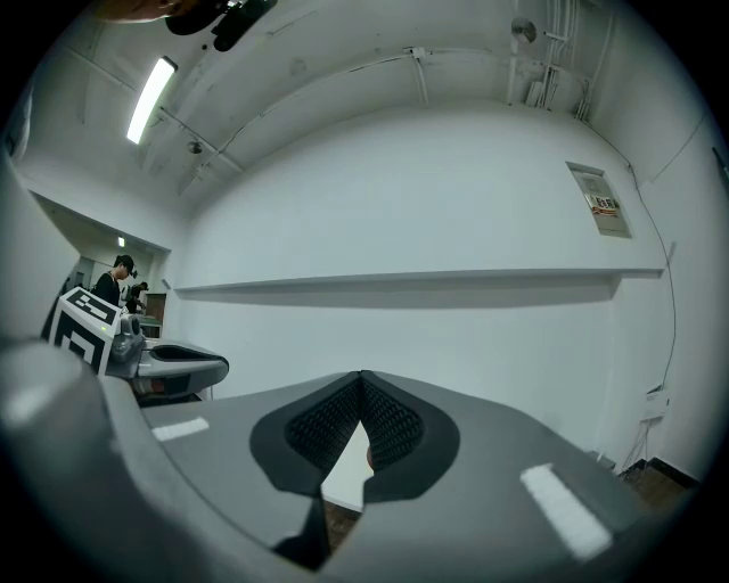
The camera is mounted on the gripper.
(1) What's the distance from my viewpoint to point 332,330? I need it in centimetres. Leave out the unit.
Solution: 100.5
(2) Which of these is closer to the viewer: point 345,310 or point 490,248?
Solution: point 490,248
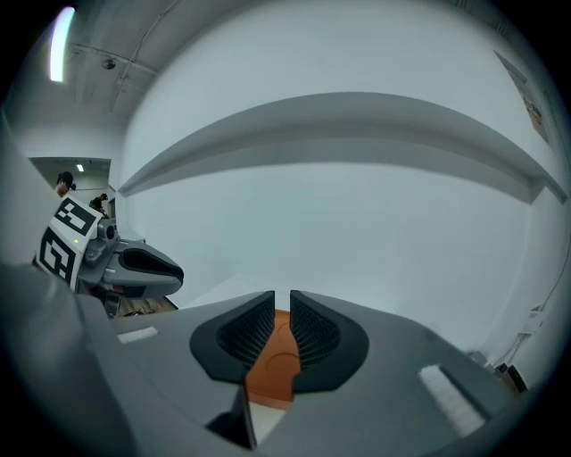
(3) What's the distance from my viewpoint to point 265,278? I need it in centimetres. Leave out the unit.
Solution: 61.8
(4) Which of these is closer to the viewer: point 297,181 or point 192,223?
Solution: point 297,181
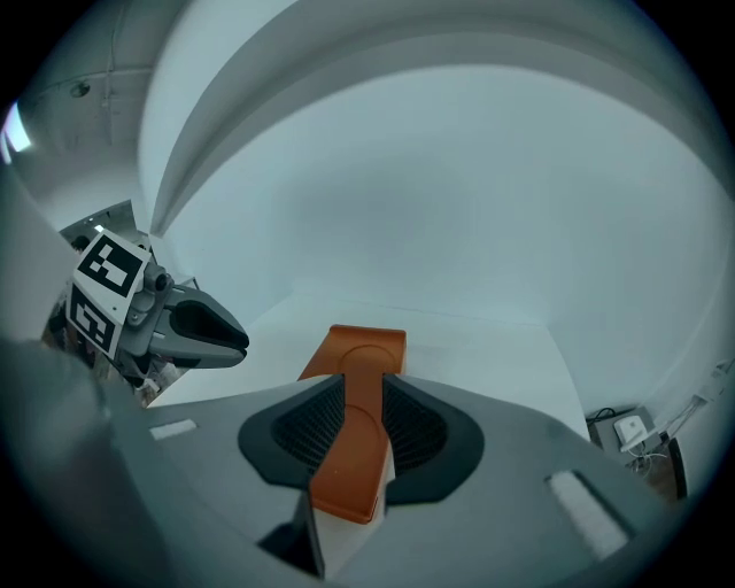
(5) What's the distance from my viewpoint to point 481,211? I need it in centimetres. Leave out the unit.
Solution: 28.6
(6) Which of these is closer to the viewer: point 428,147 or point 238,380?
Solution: point 428,147
